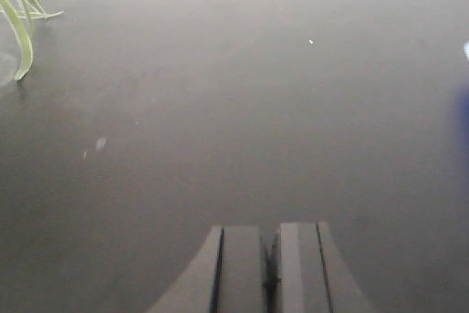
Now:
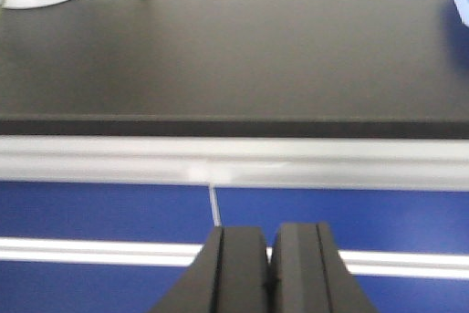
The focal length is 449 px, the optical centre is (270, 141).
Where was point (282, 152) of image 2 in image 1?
out of view
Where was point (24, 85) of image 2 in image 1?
out of view
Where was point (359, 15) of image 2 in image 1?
[346, 133]
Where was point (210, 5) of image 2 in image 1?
[114, 111]
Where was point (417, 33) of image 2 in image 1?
[446, 181]
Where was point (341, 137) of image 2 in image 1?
out of view
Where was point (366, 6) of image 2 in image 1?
[354, 114]
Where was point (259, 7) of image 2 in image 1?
[190, 116]
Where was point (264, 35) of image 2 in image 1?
[189, 187]
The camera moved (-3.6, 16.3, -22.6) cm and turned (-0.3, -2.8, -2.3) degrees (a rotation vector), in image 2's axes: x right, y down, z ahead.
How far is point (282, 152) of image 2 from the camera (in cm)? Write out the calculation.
Match in image 1: out of view, so can't triangulate
Depth by eye ≈ 44.5 cm
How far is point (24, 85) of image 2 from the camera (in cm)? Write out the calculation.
Match in image 1: out of view, so can't triangulate
Depth by eye ≈ 48.1 cm
